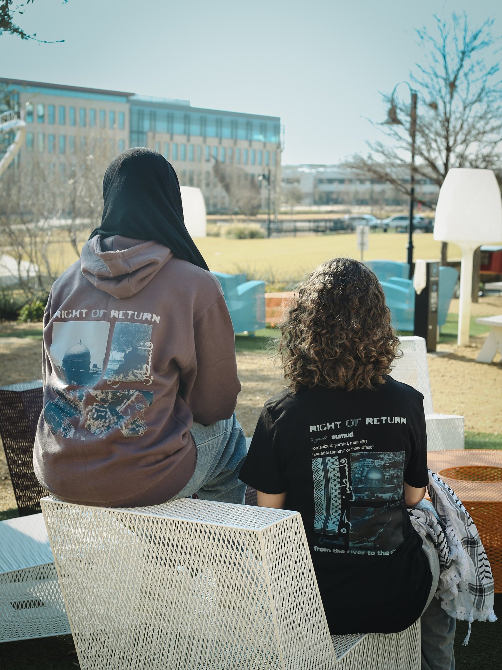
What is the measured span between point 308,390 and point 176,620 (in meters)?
0.69

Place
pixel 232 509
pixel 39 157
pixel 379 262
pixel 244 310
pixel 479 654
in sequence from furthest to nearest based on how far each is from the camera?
1. pixel 39 157
2. pixel 379 262
3. pixel 244 310
4. pixel 479 654
5. pixel 232 509

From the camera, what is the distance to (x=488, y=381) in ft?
24.6

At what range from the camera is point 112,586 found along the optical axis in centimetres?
175

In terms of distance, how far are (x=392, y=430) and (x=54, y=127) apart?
37674 millimetres

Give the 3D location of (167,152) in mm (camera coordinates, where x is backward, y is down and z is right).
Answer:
(-53625, -15124, -6906)

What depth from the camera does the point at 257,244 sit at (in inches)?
1252

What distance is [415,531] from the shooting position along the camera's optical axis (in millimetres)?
1834

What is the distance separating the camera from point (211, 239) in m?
32.7

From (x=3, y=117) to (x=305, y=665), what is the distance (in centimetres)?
1174

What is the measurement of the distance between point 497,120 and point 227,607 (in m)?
16.2

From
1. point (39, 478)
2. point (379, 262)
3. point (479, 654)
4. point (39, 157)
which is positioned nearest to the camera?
point (39, 478)

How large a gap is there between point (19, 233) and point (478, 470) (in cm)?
1414

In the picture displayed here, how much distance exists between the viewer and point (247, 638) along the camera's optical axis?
153cm

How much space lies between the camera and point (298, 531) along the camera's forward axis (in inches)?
58.8

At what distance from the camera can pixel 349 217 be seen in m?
56.2

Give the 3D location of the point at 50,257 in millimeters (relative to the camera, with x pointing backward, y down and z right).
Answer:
(-16078, -1921, -4990)

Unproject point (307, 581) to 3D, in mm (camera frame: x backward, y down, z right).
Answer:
(-1524, 580, 133)

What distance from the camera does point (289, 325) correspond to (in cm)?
188

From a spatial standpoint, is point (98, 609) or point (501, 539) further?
point (501, 539)

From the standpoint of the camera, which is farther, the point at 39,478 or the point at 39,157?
the point at 39,157

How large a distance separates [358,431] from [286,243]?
31.5 metres

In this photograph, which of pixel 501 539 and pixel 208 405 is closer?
pixel 208 405
